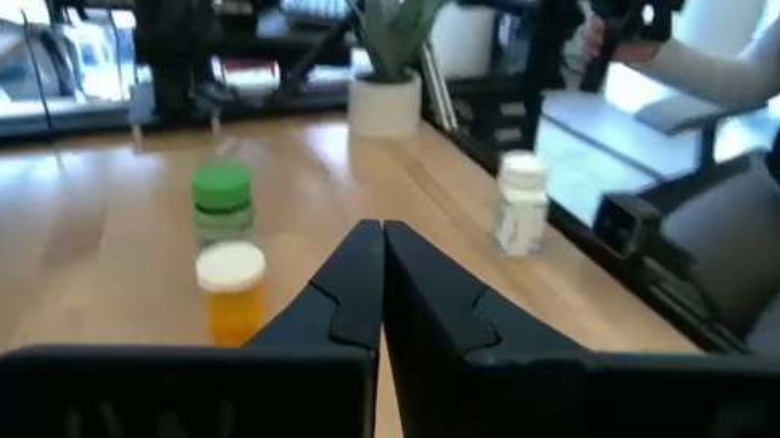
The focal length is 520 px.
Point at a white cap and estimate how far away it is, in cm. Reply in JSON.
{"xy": [231, 261], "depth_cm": 35.2}
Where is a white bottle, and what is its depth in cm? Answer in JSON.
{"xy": [521, 179], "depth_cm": 44.2}
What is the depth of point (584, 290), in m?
0.439
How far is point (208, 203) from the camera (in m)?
0.385
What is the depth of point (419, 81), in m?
0.719
